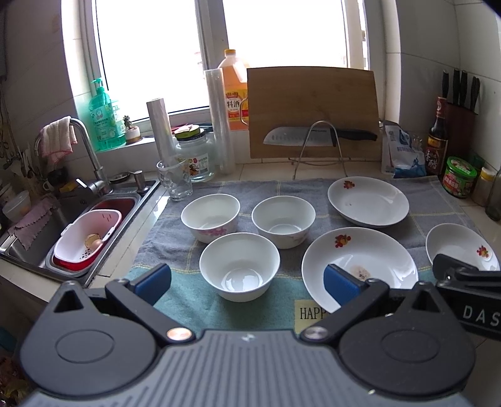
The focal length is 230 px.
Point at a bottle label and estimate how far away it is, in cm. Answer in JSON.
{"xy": [199, 164], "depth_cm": 61.9}
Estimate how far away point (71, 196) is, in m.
0.725
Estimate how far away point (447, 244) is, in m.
0.332
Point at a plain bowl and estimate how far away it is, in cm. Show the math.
Pixel: (239, 265)
Edges: (215, 288), (267, 239)
Size in pixels = √((267 − 215)² + (288 − 239)²) = 71 px
Physical size ≈ 10.9 cm
Depth = focal length × physical size / size in pixels = 230 × 10.9 / 71 = 35.3 cm
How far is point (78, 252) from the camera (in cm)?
51.1
